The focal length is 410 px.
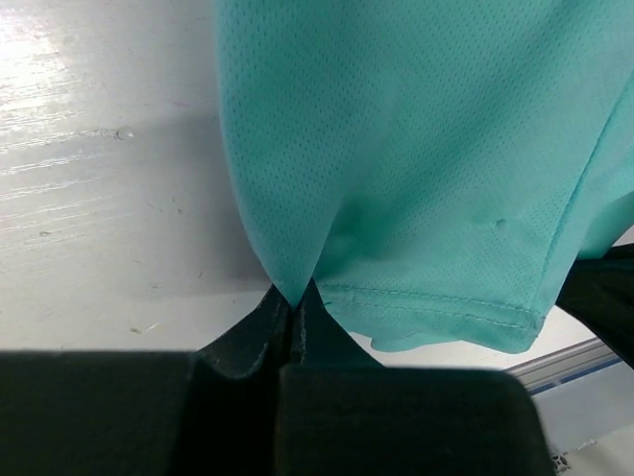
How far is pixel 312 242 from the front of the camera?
12.6 centimetres

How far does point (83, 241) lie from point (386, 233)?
3.66 inches

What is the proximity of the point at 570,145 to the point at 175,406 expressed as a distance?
14.8 centimetres

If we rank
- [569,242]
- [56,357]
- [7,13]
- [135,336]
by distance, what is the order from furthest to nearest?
[569,242], [135,336], [7,13], [56,357]

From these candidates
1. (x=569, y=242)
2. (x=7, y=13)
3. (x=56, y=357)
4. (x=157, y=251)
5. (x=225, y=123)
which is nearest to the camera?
(x=56, y=357)

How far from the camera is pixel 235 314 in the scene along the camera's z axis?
0.504 feet

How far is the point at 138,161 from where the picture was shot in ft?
0.327

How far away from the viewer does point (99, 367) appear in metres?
0.033

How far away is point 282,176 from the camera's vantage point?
0.108 meters

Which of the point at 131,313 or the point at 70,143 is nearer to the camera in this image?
the point at 70,143

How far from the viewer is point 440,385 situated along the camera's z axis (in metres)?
0.032

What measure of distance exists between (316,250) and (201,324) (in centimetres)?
5.6

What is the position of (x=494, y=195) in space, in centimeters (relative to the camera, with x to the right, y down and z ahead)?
(6.1, -1.4, 13.9)

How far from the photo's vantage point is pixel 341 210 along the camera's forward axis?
131 millimetres

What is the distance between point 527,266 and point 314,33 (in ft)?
0.419

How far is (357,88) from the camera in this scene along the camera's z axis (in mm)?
103

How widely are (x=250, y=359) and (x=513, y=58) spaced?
102mm

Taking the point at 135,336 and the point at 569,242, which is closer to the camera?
the point at 135,336

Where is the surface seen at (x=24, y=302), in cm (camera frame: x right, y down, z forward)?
(-8.6, 1.9, 11.7)

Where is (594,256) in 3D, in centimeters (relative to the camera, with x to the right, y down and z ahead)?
(12.5, 0.8, 18.3)

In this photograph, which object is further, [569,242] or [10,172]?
[569,242]

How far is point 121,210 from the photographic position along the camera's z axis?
0.353 feet

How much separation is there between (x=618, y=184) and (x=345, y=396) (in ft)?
0.599
